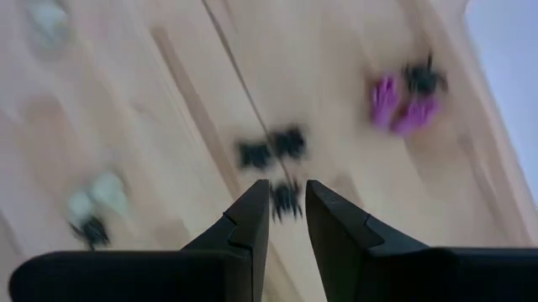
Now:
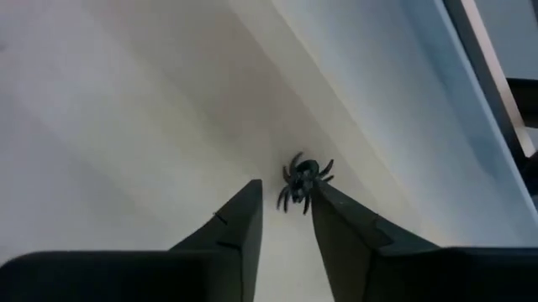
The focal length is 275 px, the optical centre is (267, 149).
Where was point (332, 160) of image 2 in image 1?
out of view
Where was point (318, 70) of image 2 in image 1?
out of view
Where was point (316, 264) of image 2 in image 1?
out of view
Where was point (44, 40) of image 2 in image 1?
out of view
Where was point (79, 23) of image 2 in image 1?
out of view
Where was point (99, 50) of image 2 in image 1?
out of view
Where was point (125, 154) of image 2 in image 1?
out of view
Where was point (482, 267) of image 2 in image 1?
on the gripper
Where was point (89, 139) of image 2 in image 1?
out of view
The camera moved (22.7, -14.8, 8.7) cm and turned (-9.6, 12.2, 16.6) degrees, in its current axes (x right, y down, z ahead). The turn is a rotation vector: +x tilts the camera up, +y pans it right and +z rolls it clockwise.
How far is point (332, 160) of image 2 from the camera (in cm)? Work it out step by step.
In image 1: out of view, so can't triangulate
Depth by eye ≈ 13.7 cm
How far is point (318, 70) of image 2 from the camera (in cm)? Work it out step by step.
In image 1: out of view, so can't triangulate
Depth by eye ≈ 12.2 cm
